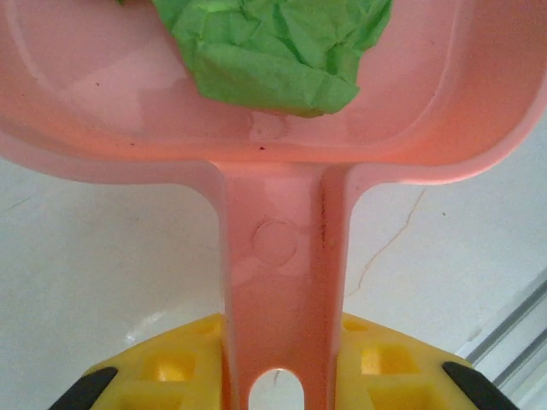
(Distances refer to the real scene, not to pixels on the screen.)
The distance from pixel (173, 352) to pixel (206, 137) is 2.1 in.
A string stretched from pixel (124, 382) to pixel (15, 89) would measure 2.7 in.
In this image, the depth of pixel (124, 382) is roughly 2.4 in.
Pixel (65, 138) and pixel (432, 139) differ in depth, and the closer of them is pixel (65, 138).
